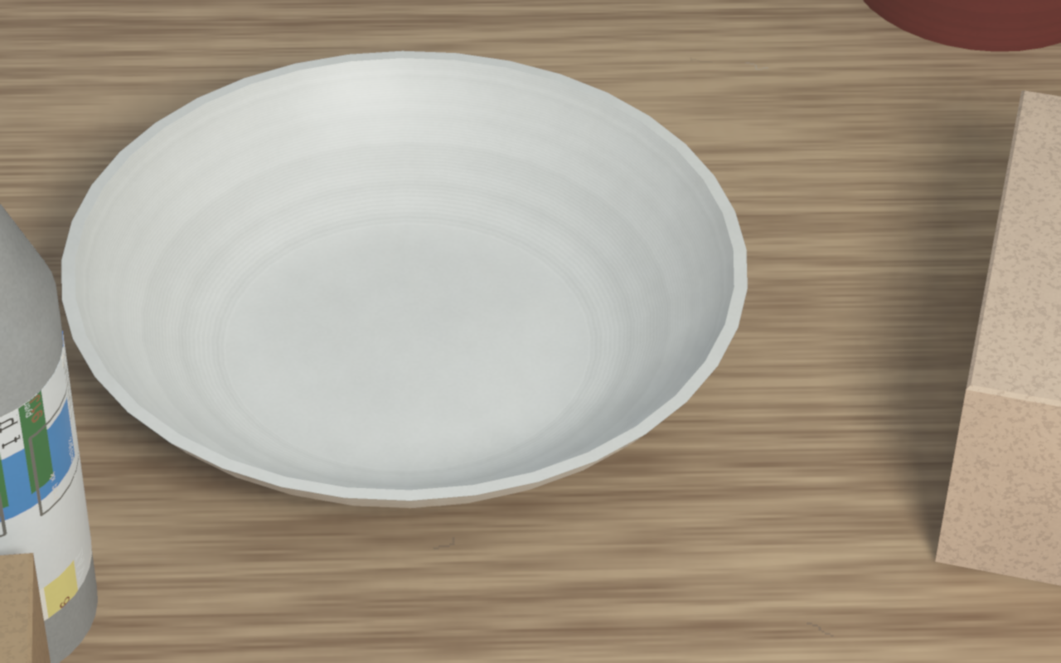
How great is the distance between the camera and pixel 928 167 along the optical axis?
68.6 cm

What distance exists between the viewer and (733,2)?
2.427 feet

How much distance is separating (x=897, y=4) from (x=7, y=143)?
0.24 metres

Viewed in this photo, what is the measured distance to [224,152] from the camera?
0.65 m

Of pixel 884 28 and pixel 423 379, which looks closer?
pixel 423 379

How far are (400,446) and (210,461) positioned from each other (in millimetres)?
57

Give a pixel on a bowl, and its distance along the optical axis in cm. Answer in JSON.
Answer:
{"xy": [404, 278], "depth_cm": 64.4}

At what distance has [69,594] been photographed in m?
0.55

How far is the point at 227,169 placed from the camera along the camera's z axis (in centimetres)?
65.2

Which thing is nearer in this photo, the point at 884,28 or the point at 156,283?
the point at 156,283

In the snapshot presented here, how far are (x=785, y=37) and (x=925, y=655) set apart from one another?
22.3cm

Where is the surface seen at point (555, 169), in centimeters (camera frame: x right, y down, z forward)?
(0.6, -4.0, 65.8)

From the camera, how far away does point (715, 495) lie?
597 mm

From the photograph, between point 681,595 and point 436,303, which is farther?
point 436,303

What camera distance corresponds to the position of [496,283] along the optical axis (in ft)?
2.11

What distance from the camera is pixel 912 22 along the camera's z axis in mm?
728

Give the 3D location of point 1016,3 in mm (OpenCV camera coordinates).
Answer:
(131, -89, 714)

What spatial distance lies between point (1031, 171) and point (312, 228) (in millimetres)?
177
